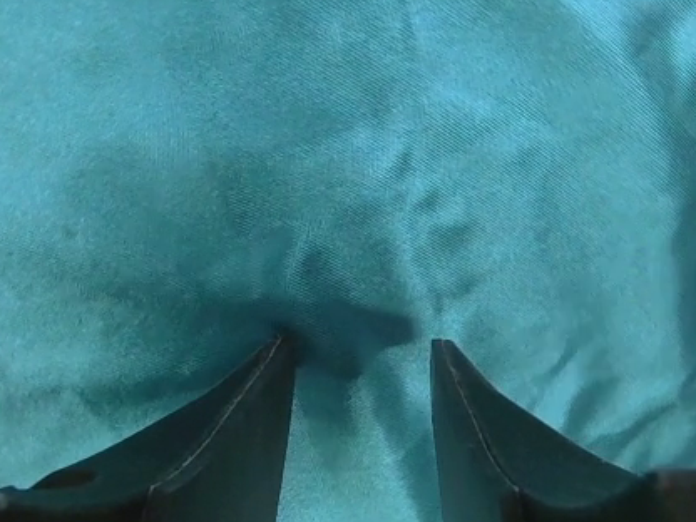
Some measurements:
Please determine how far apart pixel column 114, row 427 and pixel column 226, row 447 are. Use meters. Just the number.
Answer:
0.070
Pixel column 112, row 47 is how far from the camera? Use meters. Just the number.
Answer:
0.123
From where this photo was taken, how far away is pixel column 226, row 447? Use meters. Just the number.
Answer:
0.090
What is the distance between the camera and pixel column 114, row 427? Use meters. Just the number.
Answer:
0.149
